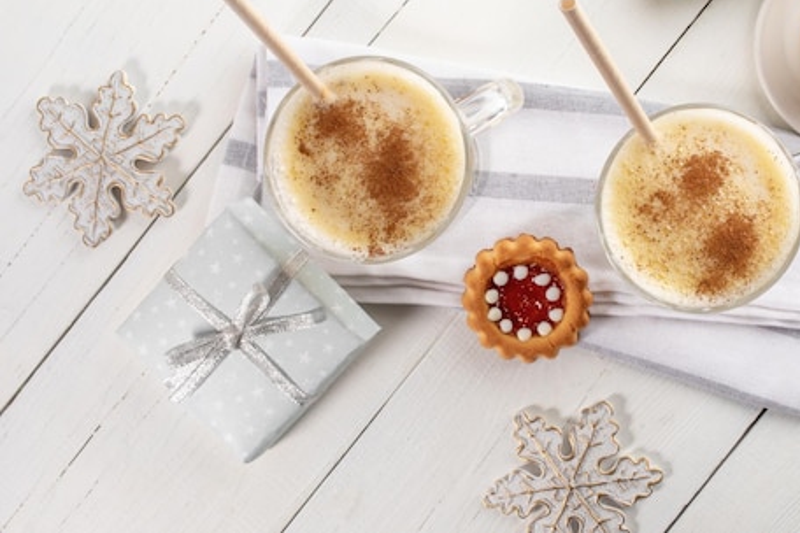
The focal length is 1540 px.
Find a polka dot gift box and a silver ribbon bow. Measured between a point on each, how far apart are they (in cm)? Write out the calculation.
Polka dot gift box: pixel (248, 330), depth: about 75.0 cm
Silver ribbon bow: pixel (237, 334), depth: about 75.0 cm
Difference across the image: about 0.5 cm
Depth difference = 75.0 - 75.0 = 0.0 cm
Distance = sqrt(difference across the image^2 + depth difference^2) = sqrt(0.5^2 + 0.0^2) = 0.5 cm
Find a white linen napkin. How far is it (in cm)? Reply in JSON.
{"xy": [564, 213], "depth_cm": 75.5}
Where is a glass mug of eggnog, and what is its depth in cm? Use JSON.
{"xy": [376, 156], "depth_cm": 71.0}
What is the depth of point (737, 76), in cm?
77.2
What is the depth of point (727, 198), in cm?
70.2
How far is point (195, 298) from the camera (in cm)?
75.4
